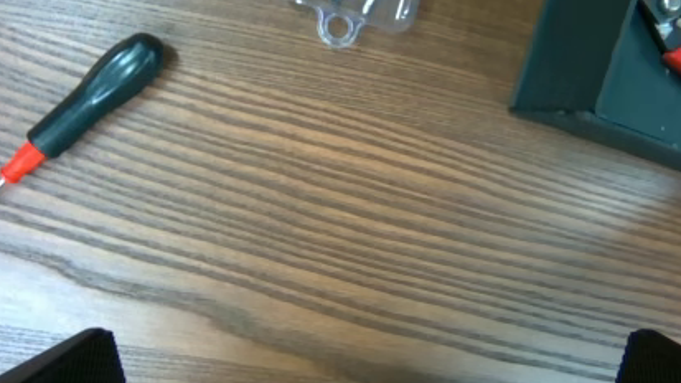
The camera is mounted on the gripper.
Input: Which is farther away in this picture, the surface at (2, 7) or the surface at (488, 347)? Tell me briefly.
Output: Probably the surface at (488, 347).
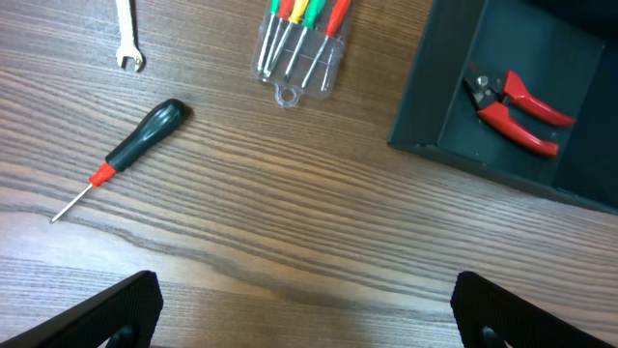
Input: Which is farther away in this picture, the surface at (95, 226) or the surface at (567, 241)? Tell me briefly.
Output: Probably the surface at (567, 241).
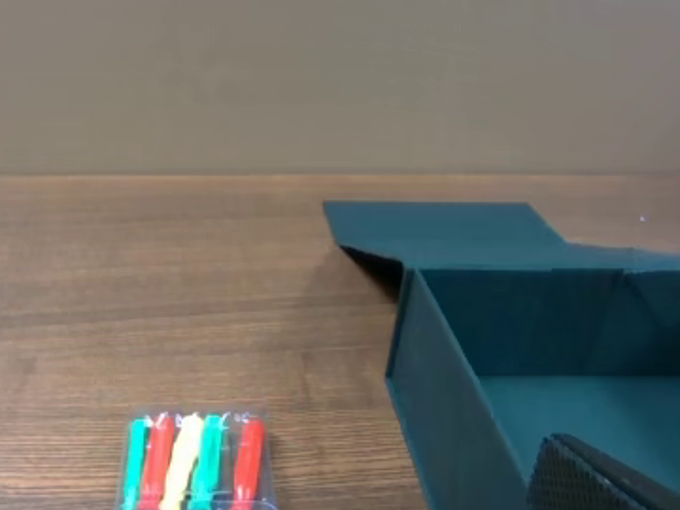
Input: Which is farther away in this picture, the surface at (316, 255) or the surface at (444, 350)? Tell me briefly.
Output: Probably the surface at (316, 255).
